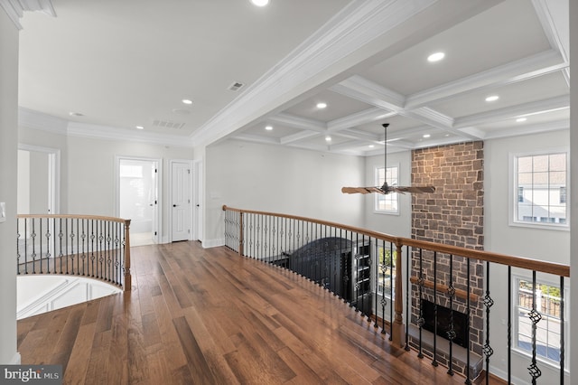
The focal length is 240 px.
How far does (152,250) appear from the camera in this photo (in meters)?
5.31

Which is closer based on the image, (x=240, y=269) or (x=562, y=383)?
(x=562, y=383)

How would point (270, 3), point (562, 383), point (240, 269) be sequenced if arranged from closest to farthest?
point (562, 383), point (270, 3), point (240, 269)

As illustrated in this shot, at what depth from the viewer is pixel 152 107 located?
164 inches

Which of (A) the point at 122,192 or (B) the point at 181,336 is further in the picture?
(A) the point at 122,192

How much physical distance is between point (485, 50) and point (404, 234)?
610cm

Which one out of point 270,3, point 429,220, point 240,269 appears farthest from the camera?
point 429,220

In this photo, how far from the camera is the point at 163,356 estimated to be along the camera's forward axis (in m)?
2.02

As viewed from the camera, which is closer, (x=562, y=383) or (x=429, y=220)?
(x=562, y=383)

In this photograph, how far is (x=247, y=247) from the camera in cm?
585

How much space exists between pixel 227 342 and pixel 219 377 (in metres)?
0.41

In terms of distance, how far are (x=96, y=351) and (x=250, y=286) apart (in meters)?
1.77

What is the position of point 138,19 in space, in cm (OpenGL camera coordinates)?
(-126, 145, -205)

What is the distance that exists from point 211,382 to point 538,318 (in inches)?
85.5

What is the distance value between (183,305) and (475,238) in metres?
6.56

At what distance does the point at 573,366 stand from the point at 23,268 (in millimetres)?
6805

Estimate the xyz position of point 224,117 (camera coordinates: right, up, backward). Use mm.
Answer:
(-1198, 1383, -4520)

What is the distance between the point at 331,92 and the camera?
3514 mm

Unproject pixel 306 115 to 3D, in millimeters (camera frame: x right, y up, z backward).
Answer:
(333, 1461, -4609)

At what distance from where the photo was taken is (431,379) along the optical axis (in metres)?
1.83

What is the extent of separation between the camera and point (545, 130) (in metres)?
5.01

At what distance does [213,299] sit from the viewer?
9.95 ft

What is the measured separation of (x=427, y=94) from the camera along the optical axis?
3414mm
